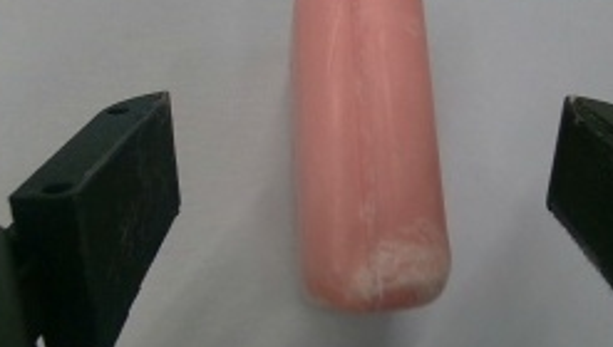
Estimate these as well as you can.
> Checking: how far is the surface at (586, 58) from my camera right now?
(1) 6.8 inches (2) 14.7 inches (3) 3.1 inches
(1) 6.8 inches
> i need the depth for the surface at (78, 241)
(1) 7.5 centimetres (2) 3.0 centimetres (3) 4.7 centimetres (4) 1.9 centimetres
(1) 7.5 centimetres
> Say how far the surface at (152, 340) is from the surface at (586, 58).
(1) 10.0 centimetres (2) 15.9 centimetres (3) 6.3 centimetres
(2) 15.9 centimetres
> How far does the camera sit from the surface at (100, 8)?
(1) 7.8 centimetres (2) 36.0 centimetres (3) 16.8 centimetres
(3) 16.8 centimetres
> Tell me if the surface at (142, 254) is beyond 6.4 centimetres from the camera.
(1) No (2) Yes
(2) Yes
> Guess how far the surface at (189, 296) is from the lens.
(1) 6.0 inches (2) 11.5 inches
(1) 6.0 inches
